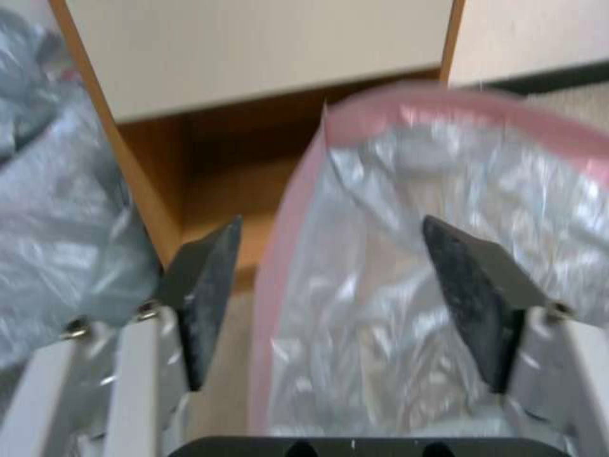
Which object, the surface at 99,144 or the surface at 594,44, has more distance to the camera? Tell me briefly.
It's the surface at 594,44.
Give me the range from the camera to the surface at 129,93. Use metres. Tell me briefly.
Close to 0.306 m.
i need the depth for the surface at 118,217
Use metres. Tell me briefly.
Roughly 0.431 m.
